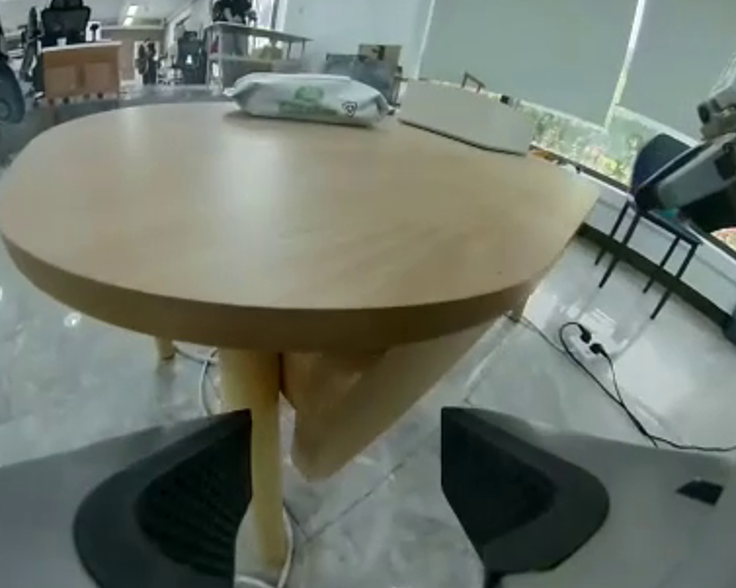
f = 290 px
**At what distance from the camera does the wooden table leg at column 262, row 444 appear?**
About 18.4 centimetres.

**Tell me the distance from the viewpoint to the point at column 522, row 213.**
About 17.3 centimetres.

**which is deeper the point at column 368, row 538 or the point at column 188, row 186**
The point at column 368, row 538.

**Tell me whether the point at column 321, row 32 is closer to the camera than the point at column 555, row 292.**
No.

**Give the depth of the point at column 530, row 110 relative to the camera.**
About 206.7 centimetres.

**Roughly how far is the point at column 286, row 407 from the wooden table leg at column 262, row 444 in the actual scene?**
About 37.1 centimetres.

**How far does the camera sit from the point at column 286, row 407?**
About 52.8 centimetres.

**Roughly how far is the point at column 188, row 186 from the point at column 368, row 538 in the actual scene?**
About 50.5 centimetres.

